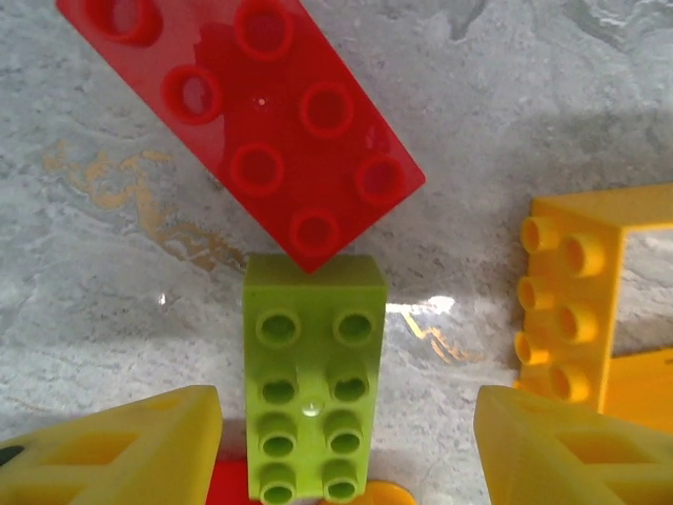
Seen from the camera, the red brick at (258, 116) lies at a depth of 7.4 centimetres.
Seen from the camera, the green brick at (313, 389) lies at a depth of 9.7 centimetres.
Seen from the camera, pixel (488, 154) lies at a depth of 10.2 centimetres.
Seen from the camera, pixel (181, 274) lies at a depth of 10.3 centimetres.
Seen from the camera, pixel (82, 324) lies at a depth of 10.5 centimetres.
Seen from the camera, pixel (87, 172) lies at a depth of 9.2 centimetres.
